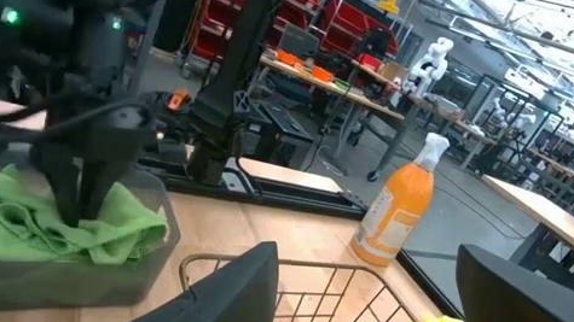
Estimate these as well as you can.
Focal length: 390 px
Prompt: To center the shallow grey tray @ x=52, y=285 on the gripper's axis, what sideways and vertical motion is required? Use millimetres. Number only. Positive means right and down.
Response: [-256, 143]

